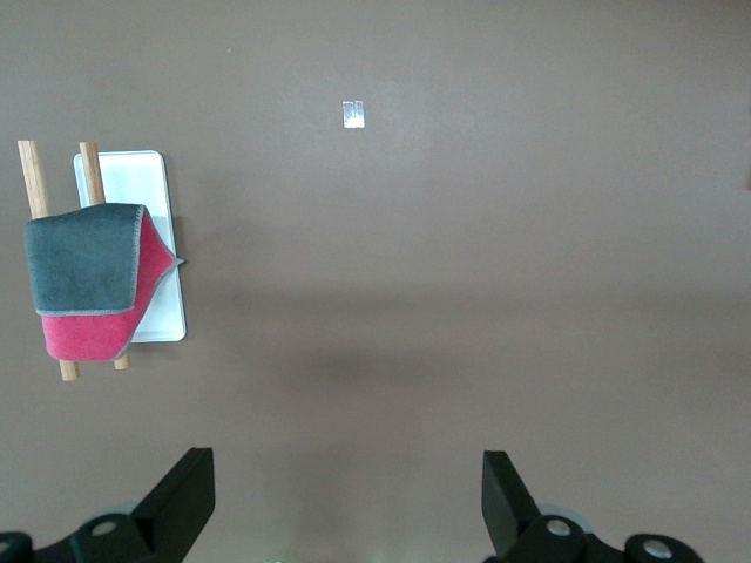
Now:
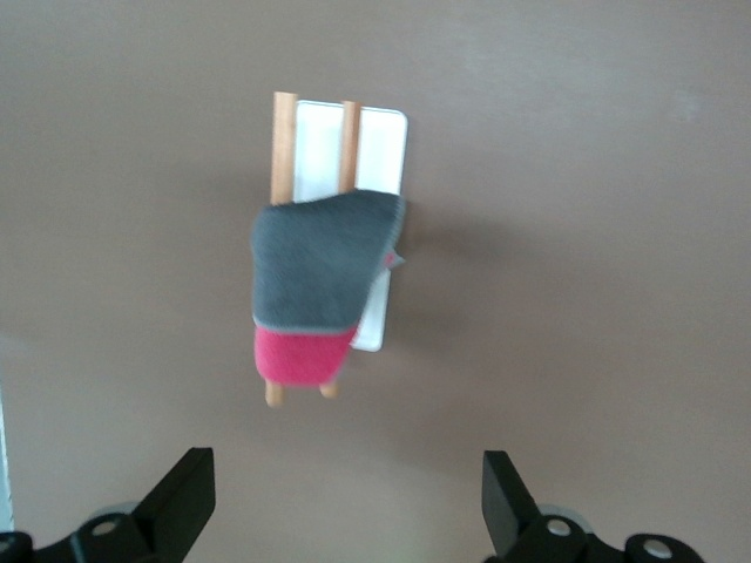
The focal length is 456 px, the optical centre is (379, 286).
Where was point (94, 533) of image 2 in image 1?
on the gripper
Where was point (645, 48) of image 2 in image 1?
[313, 83]
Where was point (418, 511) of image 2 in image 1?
[257, 482]
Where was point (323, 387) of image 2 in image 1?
[115, 361]
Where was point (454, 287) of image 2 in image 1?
[231, 277]
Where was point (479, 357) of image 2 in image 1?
[266, 330]
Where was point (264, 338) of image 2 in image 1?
[47, 324]
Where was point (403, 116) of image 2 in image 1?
[157, 154]
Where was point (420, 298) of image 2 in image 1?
[208, 291]
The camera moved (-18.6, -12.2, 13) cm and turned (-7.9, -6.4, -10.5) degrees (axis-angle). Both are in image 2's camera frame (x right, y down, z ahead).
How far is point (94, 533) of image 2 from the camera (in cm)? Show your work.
Match in image 1: it moves with the camera, so can't triangulate
Depth ≈ 10.1 cm
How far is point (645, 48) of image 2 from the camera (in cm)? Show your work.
Match in image 1: (313, 83)
Lens distortion: small
Without the rotation = (313, 83) rotated by (7.9, 6.4, 10.5) degrees = (408, -1)
Disparity in x = 408 − 645 = -237 px
Pixels from centre = 408 − 379 = 29 px
Depth = (focal length × move right − pixels from centre × move ahead) / disparity = (456 × (-18.6) − 29 × 13) / (-237) = (-8481.6 − 377) / (-237) = -8858.6 / (-237) = 37.4 cm
